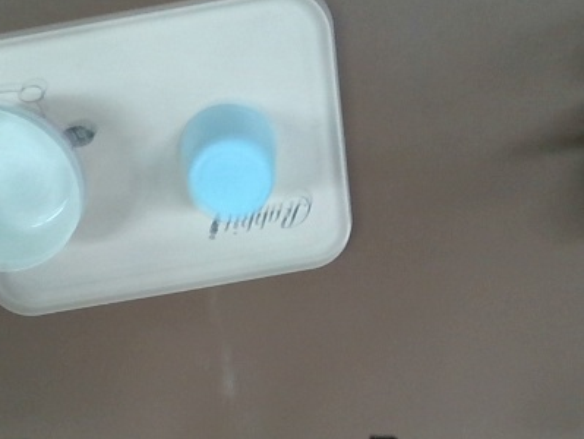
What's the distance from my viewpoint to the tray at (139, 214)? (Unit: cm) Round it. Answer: 45 cm
